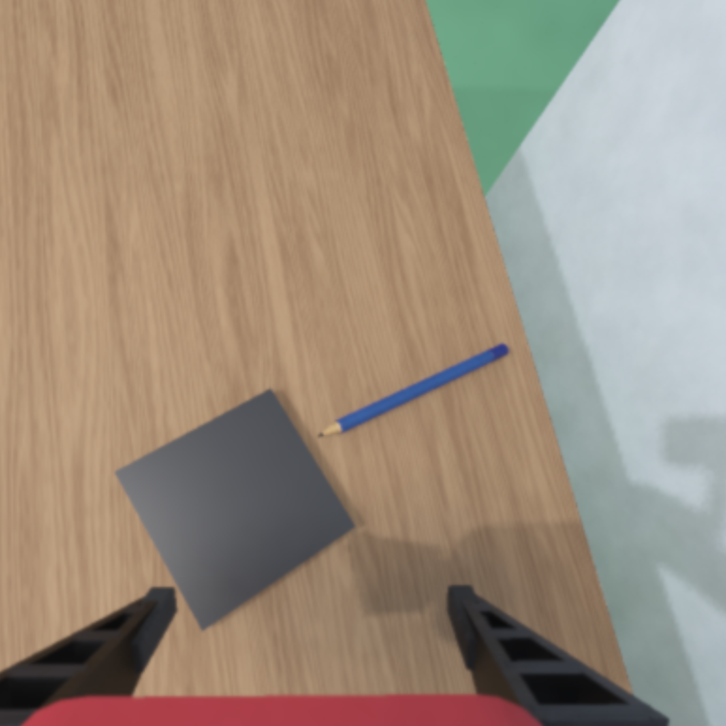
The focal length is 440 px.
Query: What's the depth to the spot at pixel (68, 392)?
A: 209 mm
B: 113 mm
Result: A: 209 mm
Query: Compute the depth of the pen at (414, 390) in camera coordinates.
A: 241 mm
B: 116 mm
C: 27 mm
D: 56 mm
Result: A: 241 mm
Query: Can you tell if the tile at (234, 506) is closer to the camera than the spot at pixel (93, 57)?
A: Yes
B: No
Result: A: Yes
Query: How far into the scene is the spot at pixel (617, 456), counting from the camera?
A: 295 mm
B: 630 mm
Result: B: 630 mm
